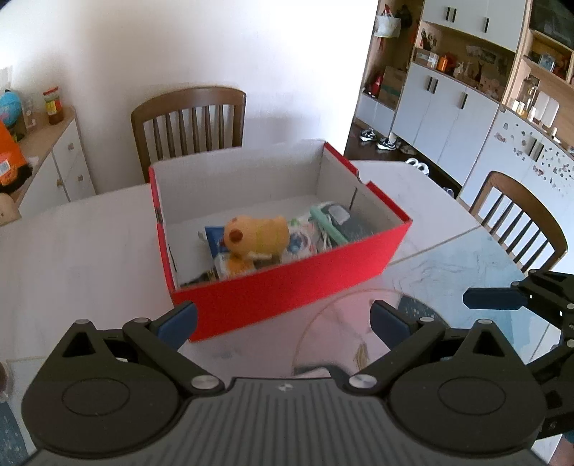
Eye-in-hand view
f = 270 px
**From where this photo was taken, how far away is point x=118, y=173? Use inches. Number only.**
39.1

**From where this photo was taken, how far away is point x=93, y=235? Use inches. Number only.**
14.1

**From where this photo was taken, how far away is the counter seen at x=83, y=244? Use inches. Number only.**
13.5

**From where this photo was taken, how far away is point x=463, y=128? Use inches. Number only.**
66.8

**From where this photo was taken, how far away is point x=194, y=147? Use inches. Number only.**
40.5

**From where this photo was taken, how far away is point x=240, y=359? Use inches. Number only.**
10.6

